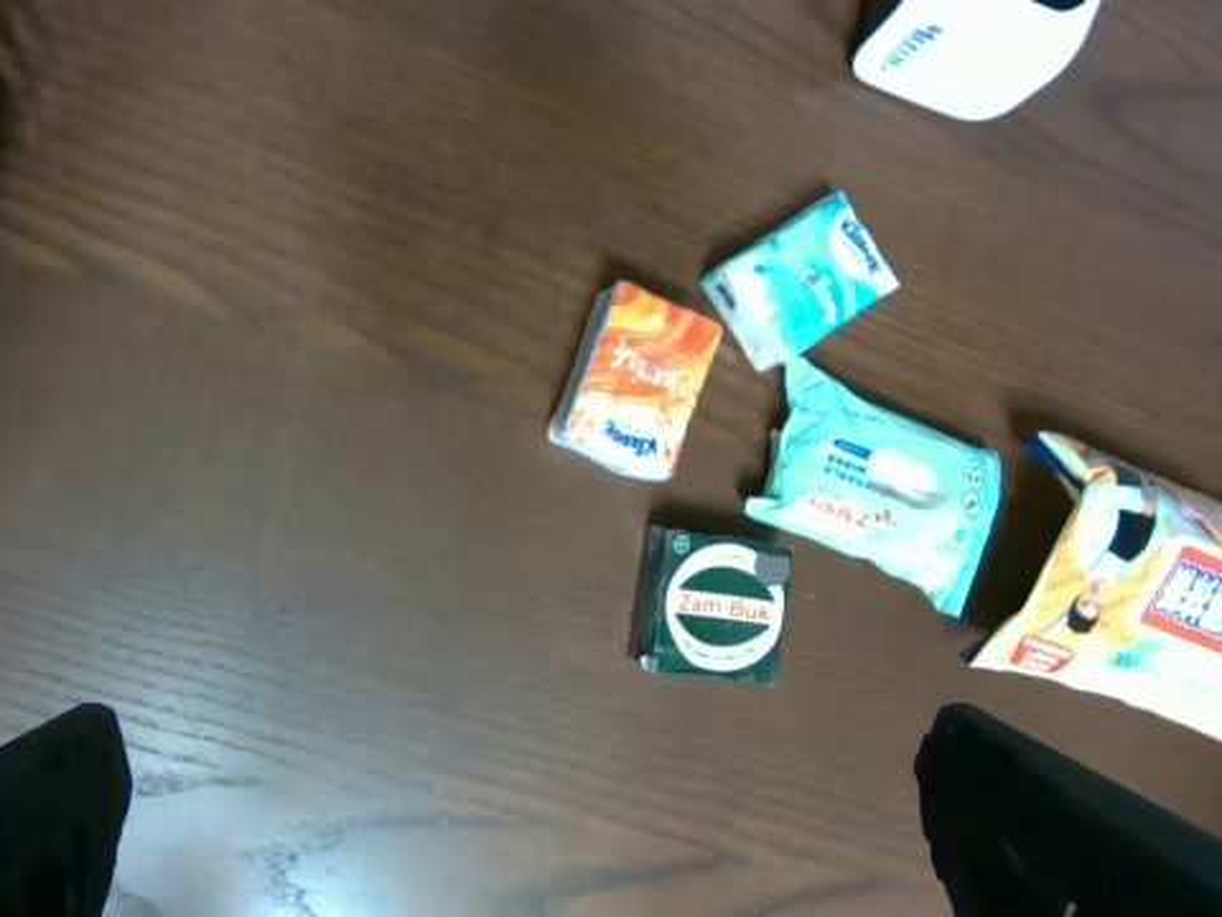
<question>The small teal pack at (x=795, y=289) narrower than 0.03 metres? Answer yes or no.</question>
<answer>No</answer>
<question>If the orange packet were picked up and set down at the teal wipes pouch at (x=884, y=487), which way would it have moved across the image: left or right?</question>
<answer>right</answer>
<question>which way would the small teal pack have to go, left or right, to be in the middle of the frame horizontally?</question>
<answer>left</answer>
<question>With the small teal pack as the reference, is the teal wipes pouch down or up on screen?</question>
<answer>down</answer>
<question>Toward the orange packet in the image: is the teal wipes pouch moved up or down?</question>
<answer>up</answer>
